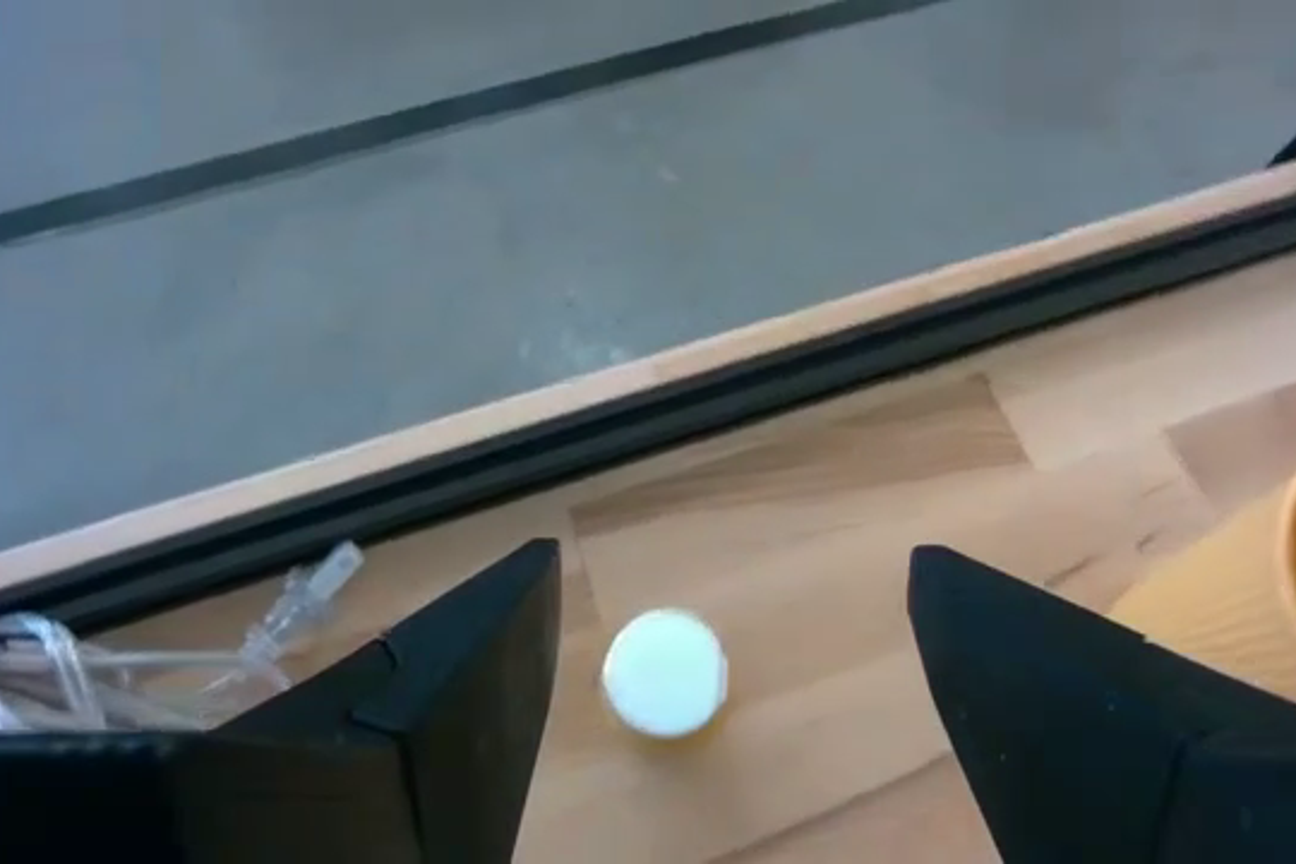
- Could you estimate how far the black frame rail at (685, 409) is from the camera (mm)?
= 286
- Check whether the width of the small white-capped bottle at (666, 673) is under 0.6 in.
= nope
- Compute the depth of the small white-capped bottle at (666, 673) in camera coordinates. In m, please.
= 0.17
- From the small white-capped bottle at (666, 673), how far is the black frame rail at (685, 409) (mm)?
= 132
